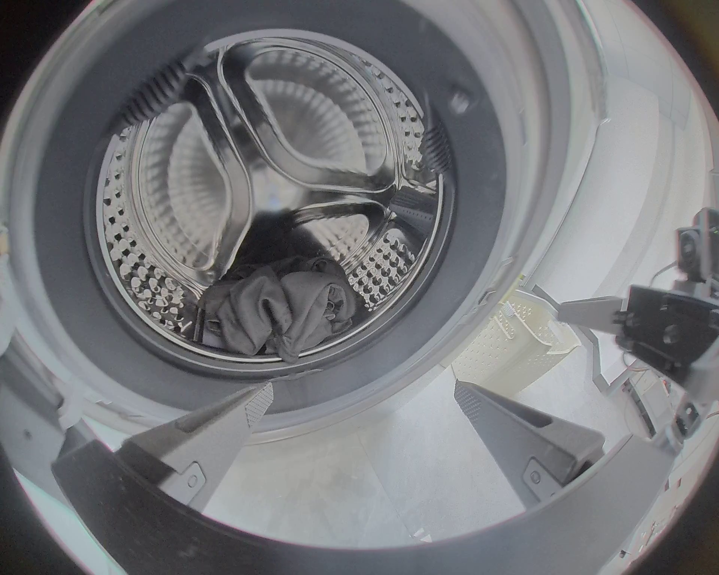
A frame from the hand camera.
Of the cream laundry basket at x=510, y=336 and the steel drum at x=247, y=149, which lies nearer to the camera?
Answer: That would be the steel drum.
Now determine: the spot at x=472, y=447 or the spot at x=257, y=222, which is farther from the camera?
Answer: The more distant is the spot at x=472, y=447.
Of the two, the spot at x=202, y=209 and the spot at x=385, y=124, which one is farther back?
Answer: The more distant is the spot at x=385, y=124.
Looking at this photo, what's the depth of the spot at x=309, y=163 (centimeters)?
Answer: 28.4 cm from the camera.
Could you estimate how far the spot at x=197, y=241 is from the camera (centimeters)?
Answer: It's 27.2 cm away.
Guess how far the spot at x=356, y=118 is from the lens. In centimeters, please.
Answer: 28.5 cm or so.
